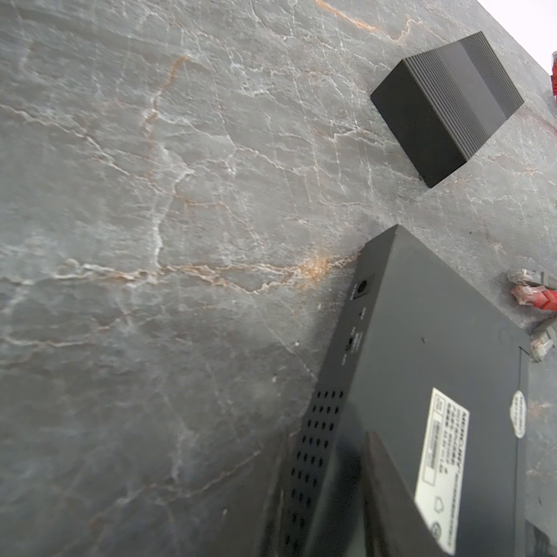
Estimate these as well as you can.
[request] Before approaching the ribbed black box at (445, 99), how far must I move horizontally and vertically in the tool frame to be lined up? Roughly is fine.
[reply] 8 centimetres right, 9 centimetres up
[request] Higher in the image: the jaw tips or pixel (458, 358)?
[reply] pixel (458, 358)
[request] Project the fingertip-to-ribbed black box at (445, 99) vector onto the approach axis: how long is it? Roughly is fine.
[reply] 15 centimetres
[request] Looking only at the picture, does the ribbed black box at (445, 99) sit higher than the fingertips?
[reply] yes
